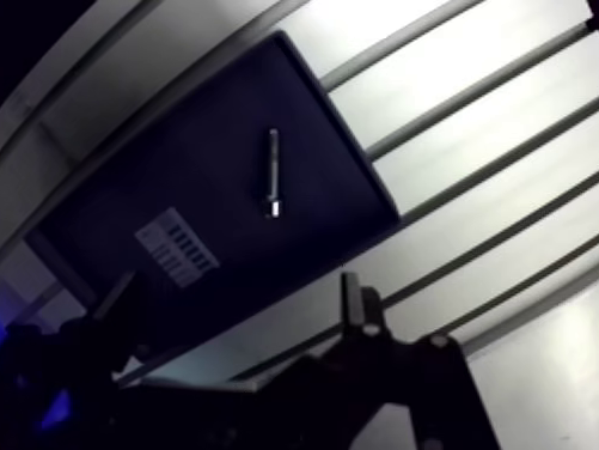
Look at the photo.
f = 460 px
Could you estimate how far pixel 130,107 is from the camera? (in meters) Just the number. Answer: 0.256
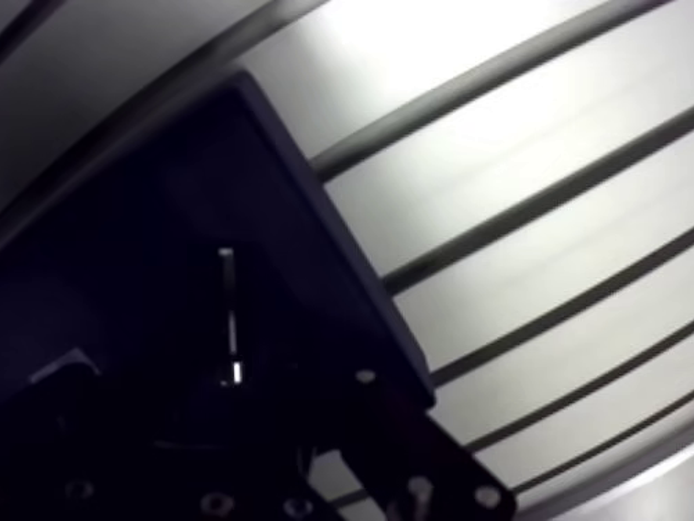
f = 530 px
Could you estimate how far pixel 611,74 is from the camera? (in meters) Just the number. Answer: 0.158
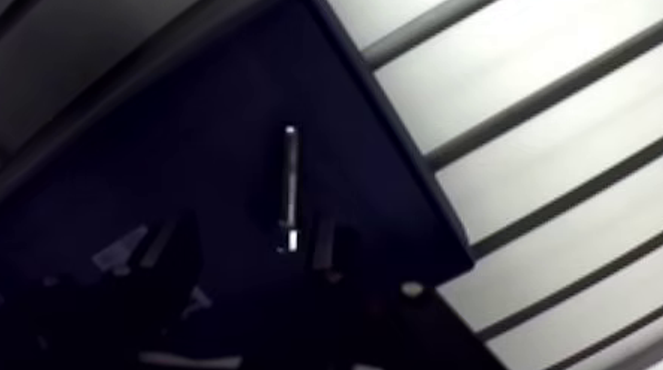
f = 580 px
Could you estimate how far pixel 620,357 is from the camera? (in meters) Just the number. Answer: 0.286
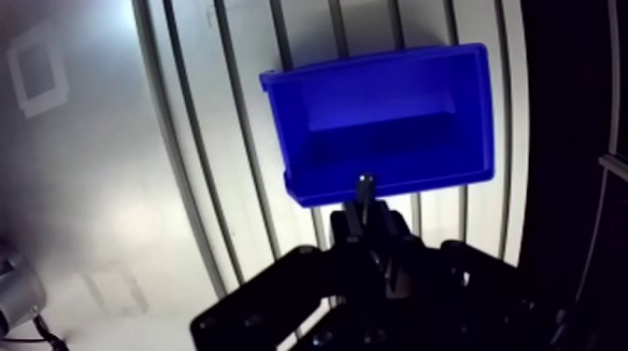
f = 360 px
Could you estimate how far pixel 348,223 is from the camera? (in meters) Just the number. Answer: 0.155
